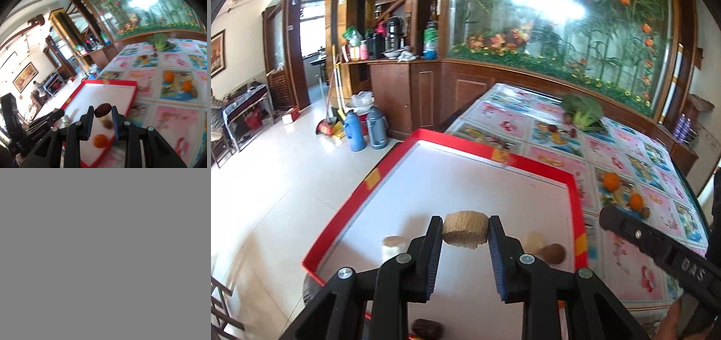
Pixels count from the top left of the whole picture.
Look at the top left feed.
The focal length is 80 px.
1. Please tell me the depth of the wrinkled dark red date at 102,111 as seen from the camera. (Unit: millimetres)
118 millimetres
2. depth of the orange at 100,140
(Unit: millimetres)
135 millimetres
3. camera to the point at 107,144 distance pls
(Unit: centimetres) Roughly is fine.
13 centimetres
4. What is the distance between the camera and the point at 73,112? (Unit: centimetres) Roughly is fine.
29 centimetres
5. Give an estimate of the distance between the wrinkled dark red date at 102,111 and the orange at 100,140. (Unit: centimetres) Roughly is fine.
7 centimetres
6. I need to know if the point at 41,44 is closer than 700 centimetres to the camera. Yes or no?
yes
